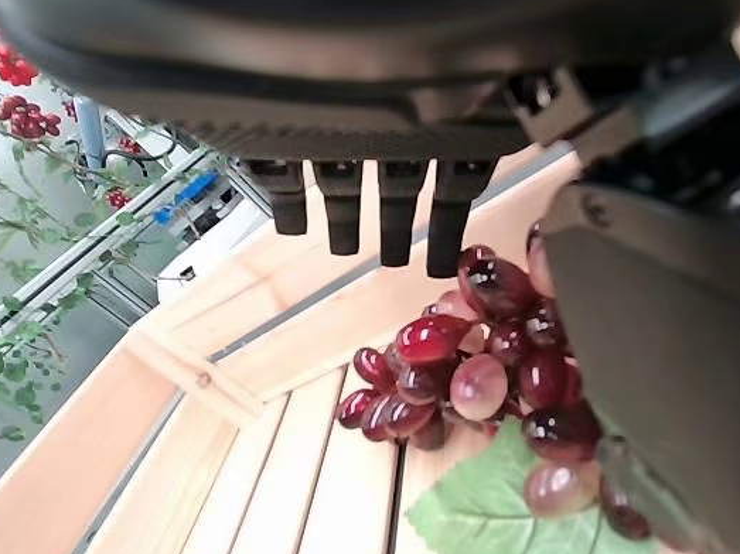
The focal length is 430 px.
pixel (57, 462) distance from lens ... 31.1 cm
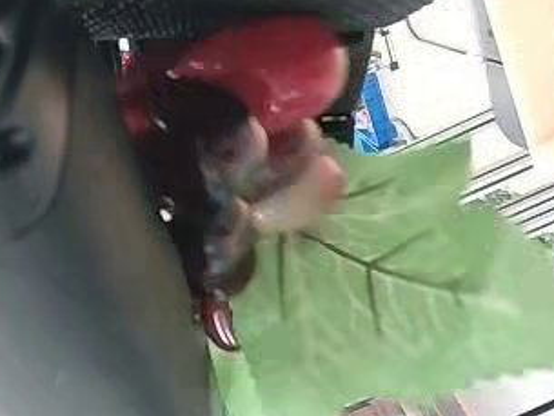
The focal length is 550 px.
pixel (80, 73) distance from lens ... 6.3 cm
